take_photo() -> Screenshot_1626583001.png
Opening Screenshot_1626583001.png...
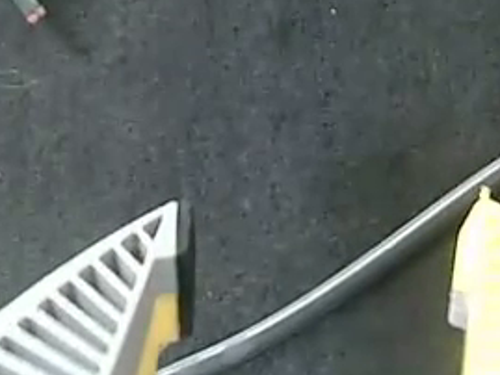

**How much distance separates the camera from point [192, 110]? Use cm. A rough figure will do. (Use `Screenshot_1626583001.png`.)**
17

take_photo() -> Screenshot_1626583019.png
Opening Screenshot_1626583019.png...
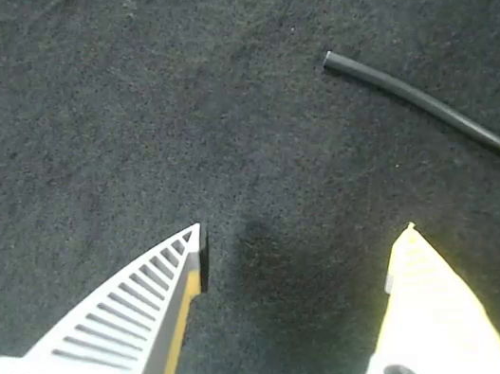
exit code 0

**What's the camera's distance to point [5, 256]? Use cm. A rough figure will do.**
16

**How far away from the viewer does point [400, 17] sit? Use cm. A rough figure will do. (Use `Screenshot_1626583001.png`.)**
16

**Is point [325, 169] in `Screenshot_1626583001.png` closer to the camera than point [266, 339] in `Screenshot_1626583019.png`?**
No

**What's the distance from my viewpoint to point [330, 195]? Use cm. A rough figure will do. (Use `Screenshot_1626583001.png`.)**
16

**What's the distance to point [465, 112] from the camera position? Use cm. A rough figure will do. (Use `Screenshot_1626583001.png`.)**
16

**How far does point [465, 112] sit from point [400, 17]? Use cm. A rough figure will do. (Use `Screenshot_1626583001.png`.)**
2

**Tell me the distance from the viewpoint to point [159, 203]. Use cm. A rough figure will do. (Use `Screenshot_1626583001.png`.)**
17

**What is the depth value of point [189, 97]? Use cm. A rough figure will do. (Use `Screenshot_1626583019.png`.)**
14

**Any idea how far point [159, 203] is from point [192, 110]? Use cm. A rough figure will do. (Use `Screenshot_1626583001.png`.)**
2

